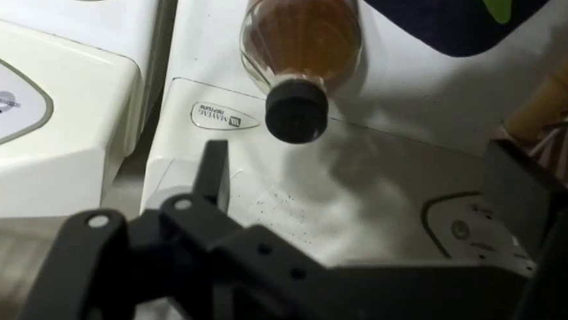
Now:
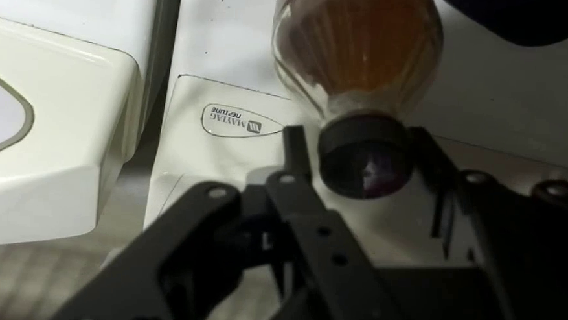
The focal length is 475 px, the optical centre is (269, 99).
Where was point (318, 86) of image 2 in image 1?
[268, 67]
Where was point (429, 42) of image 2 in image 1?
[345, 39]
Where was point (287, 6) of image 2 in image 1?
[249, 14]
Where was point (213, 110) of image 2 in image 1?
[201, 107]
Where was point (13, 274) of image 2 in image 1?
[22, 264]
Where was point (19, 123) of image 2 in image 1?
[41, 112]
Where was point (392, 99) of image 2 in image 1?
[313, 76]
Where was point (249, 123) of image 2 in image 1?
[231, 118]
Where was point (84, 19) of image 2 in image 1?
[96, 30]
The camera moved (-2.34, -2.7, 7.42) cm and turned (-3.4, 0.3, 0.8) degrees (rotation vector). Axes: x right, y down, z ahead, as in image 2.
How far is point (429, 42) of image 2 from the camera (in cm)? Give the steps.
Same point in image 1: (345, 39)
Lens distortion: small
With the camera's turn undone = (345, 39) rotated by (3.4, -0.3, -0.8) degrees = (342, 9)
Shift in x = 342 − 429 = -87 px
Pixels from centre = 342 − 269 = 73 px
Depth = (focal length × move right − pixels from centre × move ahead) / shift = (475 × (-2.34) − 73 × 7.42) / (-87) = (-1111.5 − 541.66) / (-87) = -1653.16 / (-87) = 19.0 cm
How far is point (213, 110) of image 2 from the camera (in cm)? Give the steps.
Same point in image 1: (201, 107)
Lens distortion: small
With the camera's turn undone = (201, 107) rotated by (3.4, -0.3, -0.8) degrees = (198, 80)
Shift in y = 80 − 110 = -30 px
Pixels from centre = 80 − 99 = -19 px
Depth = (focal length × move down − pixels from centre × move ahead) / shift = (475 × (-2.7) − (-19) × 7.42) / (-30) = (-1282.5 − (-140.98)) / (-30) = -1141.52 / (-30) = 38.1 cm
